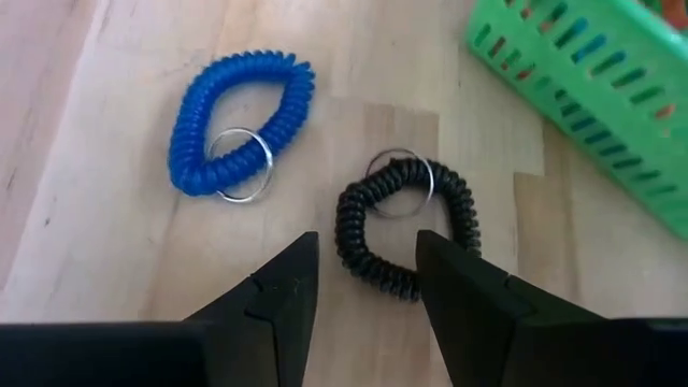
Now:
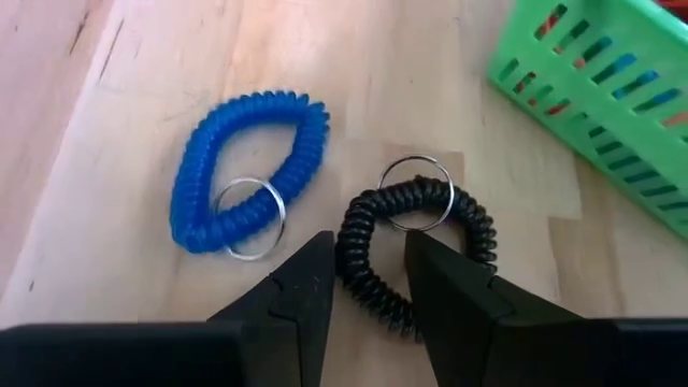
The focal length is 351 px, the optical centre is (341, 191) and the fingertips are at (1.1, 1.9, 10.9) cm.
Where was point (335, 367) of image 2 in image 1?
[331, 322]
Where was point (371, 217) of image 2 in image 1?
[362, 205]
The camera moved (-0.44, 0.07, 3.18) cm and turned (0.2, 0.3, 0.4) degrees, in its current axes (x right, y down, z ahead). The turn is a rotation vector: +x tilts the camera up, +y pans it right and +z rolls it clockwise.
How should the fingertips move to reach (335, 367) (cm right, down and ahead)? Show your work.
Same point in image 1: (331, 322)
Lens distortion: small
Corrected for the turn = (331, 322) rotated by (-0.2, -0.3, -0.4) degrees = (330, 323)
Shift in y = 323 - 367 = -44 px
Pixels from centre = 323 - 191 = 132 px
Depth = (focal length × move down - pixels from centre × move ahead) / shift = (351 × 0.07 - 132 × 3.18) / (-44) = (24.57 - 419.76) / (-44) = -395.19 / (-44) = 9.0 cm
Right of the camera = (x - centre x) × depth / focal length = (335 - 341) × 9.0 / 351 = -0.2 cm
Down from the camera = (y - centre y) × depth / focal length = (367 - 191) × 9.0 / 351 = 4.5 cm
From the fingertips = (right, down, depth) - fingertips = (-0.2, 4.5, 9.0) - (1.1, 1.9, 10.9) = (-1.3, 2.6, -1.9) cm
Between the fingers? no
